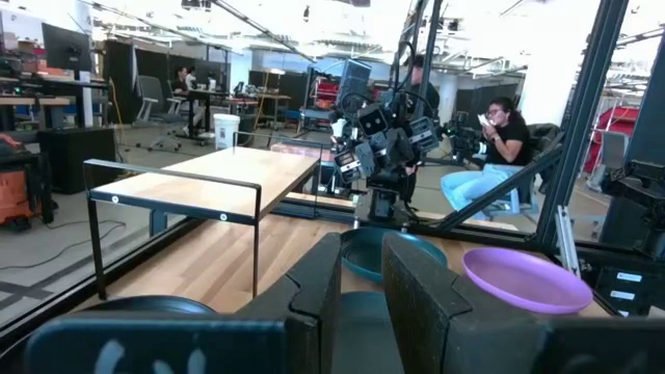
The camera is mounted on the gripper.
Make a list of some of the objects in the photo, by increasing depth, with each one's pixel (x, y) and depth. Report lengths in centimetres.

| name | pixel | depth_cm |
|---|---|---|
| black plate | [157, 302] | 39.1 |
| purple plate | [522, 279] | 59.8 |
| dark green bowl | [362, 247] | 66.0 |
| computer monitor | [64, 49] | 336.4 |
| white bucket | [225, 126] | 462.4 |
| office chair | [151, 112] | 472.9 |
| computer monitor | [205, 70] | 475.4 |
| office chair | [175, 102] | 483.3 |

